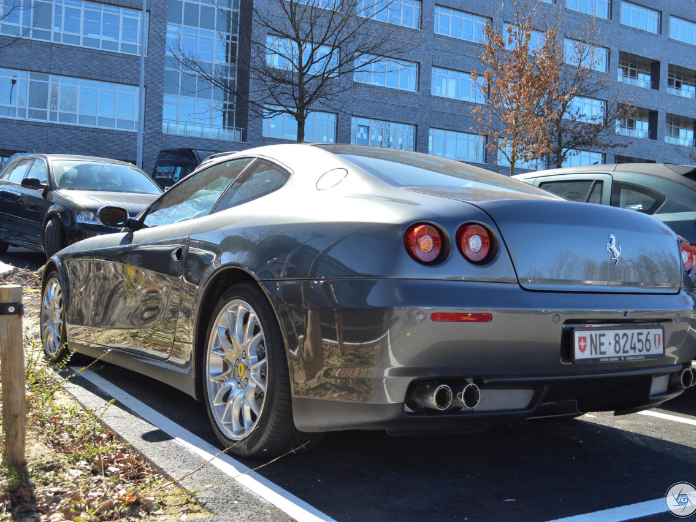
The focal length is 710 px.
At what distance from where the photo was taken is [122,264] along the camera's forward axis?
4280 millimetres

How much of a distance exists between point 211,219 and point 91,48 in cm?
3200

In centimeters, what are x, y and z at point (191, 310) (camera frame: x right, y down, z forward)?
(-77, 24, 352)

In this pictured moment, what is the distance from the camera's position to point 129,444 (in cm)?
336

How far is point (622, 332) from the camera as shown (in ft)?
9.48

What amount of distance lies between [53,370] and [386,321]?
3246 millimetres

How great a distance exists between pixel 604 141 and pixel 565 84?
57.7 ft

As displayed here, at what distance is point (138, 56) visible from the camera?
32805 mm

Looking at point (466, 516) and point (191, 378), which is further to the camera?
point (191, 378)

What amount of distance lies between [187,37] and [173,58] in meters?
1.28

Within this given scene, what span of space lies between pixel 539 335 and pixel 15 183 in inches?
398

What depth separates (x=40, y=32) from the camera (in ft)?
103

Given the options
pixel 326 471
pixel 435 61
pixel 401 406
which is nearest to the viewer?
pixel 401 406

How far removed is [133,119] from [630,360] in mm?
32607

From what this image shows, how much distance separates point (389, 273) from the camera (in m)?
2.54

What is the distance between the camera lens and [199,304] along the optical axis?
3457mm

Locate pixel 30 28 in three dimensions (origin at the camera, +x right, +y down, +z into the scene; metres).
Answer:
(-13.41, -9.83, 30.40)

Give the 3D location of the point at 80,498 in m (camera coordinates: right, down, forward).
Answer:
(-1.03, 0.92, 2.76)

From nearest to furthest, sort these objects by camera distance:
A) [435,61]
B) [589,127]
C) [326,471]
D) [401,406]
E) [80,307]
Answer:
[401,406], [326,471], [80,307], [589,127], [435,61]

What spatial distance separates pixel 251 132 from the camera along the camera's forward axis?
33.7m

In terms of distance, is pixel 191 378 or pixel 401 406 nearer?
pixel 401 406

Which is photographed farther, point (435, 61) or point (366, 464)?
point (435, 61)

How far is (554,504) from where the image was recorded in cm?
274
